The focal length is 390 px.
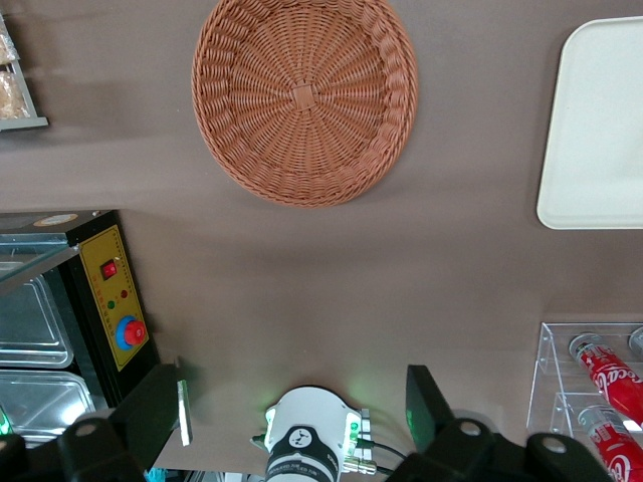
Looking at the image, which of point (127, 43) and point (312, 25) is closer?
point (312, 25)

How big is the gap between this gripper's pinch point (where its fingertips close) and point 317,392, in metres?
0.589

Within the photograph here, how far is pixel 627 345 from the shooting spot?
0.624 meters

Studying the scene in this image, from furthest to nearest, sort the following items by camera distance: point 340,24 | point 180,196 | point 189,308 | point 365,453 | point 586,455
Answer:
point 365,453
point 189,308
point 180,196
point 340,24
point 586,455

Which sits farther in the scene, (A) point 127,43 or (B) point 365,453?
(B) point 365,453

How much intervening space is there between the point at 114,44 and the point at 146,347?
51.3 centimetres

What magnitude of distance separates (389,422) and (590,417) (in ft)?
1.104

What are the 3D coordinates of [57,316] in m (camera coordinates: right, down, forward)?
(-0.426, 0.113, 0.618)

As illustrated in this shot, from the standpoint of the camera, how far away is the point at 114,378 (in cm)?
64.4

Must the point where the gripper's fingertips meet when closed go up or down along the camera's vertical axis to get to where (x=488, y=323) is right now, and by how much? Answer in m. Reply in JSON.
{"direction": "down", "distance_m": 0.077}

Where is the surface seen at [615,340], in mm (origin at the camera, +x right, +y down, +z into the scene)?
(469, 152, 623)

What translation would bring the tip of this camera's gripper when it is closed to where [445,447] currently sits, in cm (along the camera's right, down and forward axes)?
(4.3, -0.2, -6.6)

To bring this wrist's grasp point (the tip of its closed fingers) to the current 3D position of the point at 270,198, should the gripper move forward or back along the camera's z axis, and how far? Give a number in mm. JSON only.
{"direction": "forward", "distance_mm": 394}

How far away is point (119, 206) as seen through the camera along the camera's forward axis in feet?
2.144

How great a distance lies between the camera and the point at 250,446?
2.742 feet

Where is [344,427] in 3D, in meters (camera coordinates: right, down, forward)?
(0.036, 0.325, 0.696)

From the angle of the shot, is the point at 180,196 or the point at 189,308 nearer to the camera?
the point at 180,196

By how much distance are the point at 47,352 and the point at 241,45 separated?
0.598m

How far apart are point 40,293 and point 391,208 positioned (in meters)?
0.571

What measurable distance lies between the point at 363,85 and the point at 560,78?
25.2 centimetres

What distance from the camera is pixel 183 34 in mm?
537

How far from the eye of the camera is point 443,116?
534 mm

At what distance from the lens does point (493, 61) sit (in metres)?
0.500

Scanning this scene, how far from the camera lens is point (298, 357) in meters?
0.726

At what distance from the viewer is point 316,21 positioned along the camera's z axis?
501 mm

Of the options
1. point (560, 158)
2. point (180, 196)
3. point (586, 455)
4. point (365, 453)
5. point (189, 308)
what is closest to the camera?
point (586, 455)

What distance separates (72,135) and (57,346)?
1.159 feet
